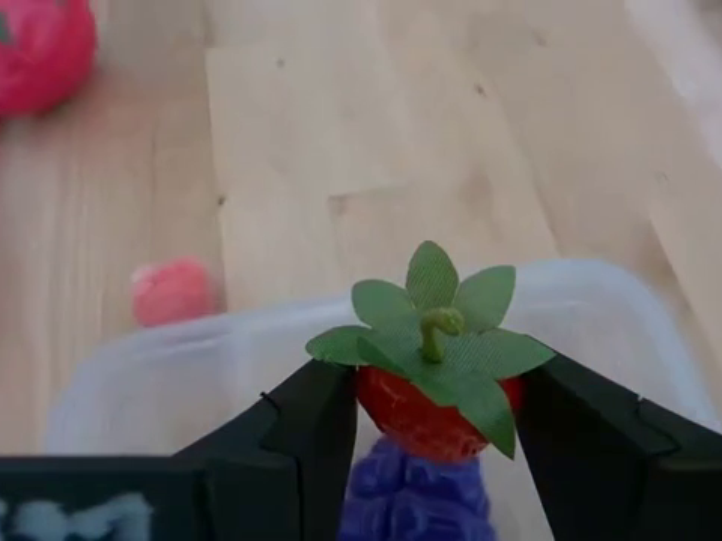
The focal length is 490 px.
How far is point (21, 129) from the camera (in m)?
0.217
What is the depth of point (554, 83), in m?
0.250
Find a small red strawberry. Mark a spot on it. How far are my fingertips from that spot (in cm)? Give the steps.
Where the fingertips would meet: pixel (432, 355), depth ~ 10.9 cm
Small red strawberry: pixel (441, 362), depth ~ 8.3 cm
Forward = object depth - fingertip depth = 8.3 - 10.9 = -2.6 cm
Right of the fingertips ~ -0.1 cm
Down from the fingertips ~ -0.3 cm
Straight-line distance = sqrt(forward**2 + right**2 + down**2) = sqrt((-2.6)**2 + (-0.1)**2 + (-0.3)**2) = 2.6 cm
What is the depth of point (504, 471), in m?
0.172
